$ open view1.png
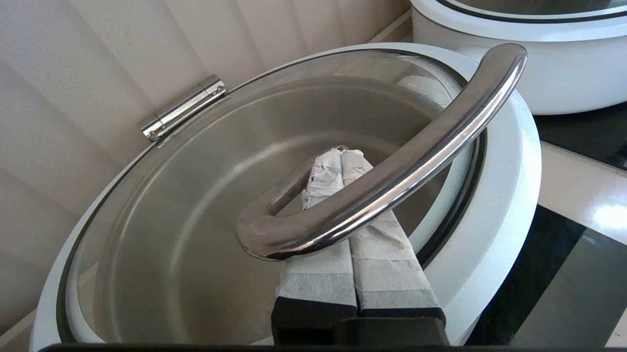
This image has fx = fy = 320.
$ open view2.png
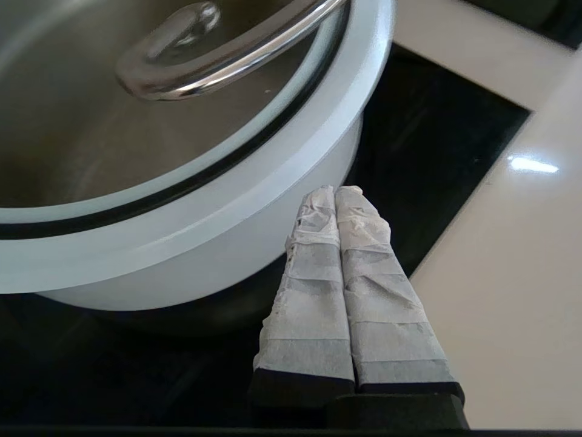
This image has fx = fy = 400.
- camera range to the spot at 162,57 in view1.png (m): 0.368
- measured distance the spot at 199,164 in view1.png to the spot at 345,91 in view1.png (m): 0.175
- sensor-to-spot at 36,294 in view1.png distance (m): 0.400
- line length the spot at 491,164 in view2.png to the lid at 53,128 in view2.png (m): 0.355
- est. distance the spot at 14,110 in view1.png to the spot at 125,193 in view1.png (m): 0.138
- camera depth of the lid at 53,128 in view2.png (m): 0.323
